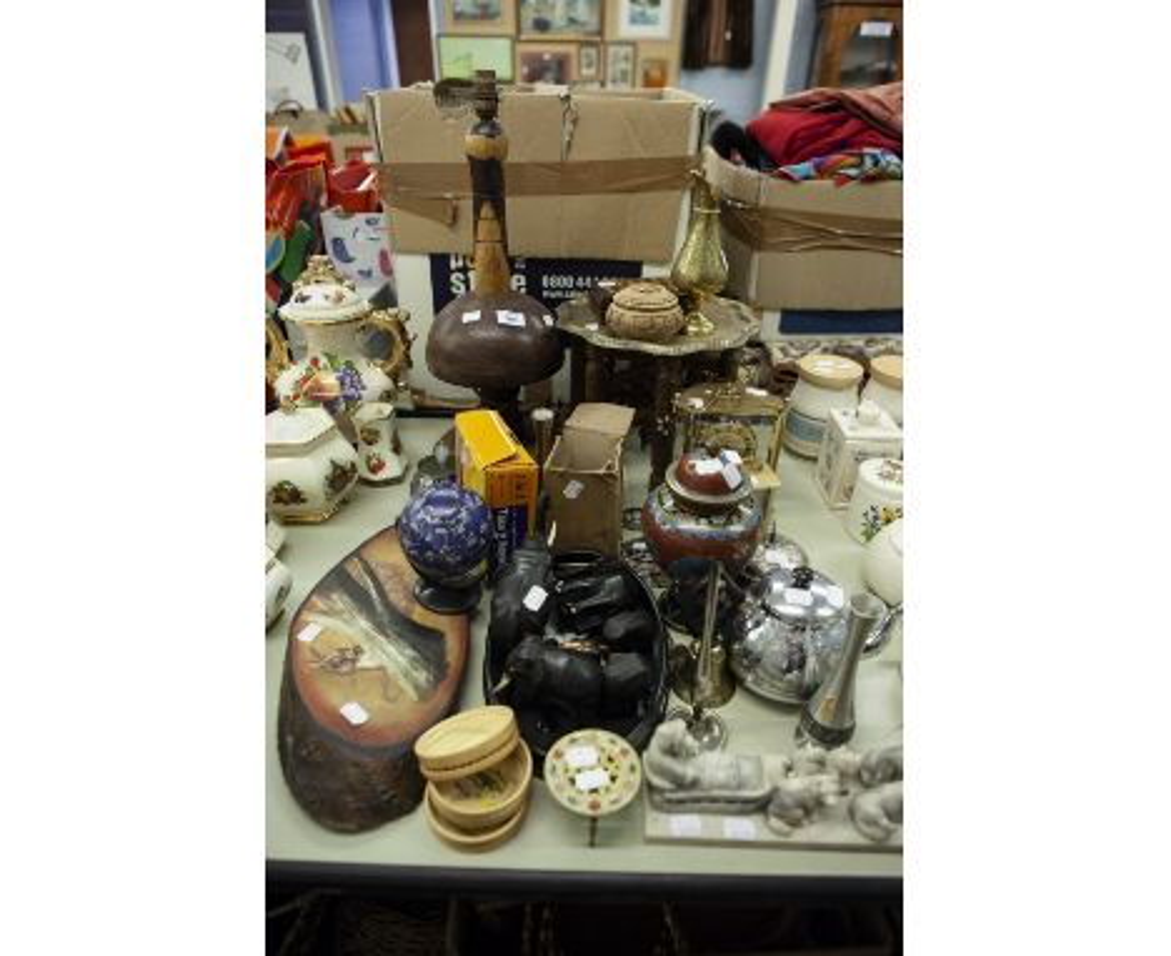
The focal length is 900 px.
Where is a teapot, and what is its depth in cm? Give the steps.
Pixel: (794, 634)
Edge pixels: (731, 664), (899, 606)
Span in the image = √((899 − 731)² + (664 − 606)²) = 178 px
Physical span ≈ 18.2 cm
Distance from the camera = focal length × physical span ÷ span in the image = 900 × 18.2 ÷ 178 = 92.0 cm
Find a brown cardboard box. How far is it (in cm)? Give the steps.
Pixel: (539, 181)
Edge pixels: (384, 171), (686, 173)
Span in the image = √((686 − 384)² + (173 − 171)²) = 302 px
Physical span ≈ 42.0 cm
Distance from the camera = focal length × physical span ÷ span in the image = 900 × 42.0 ÷ 302 = 125.2 cm
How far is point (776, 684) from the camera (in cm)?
92.4
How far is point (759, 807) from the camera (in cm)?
83.2
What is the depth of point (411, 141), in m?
1.212
